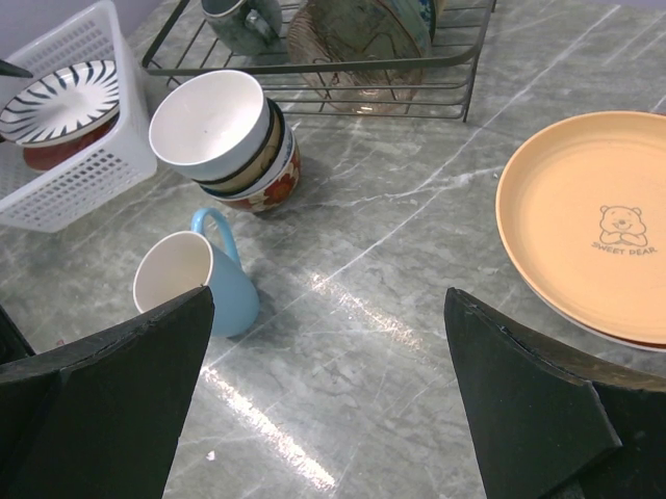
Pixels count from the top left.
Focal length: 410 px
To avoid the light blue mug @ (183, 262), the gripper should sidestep right.
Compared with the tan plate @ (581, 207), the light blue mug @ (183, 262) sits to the left in the photo.
